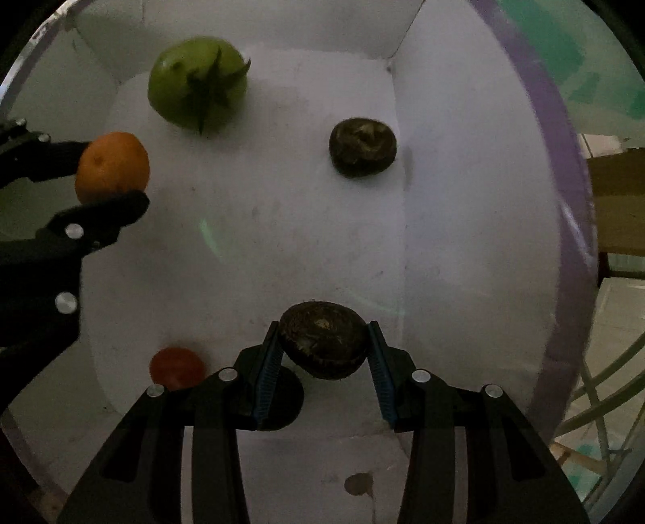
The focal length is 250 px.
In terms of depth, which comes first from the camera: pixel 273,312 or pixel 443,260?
Should be pixel 443,260.
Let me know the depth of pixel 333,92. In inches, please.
It's 5.9 inches away.
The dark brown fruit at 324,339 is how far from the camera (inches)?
It's about 4.1 inches away.
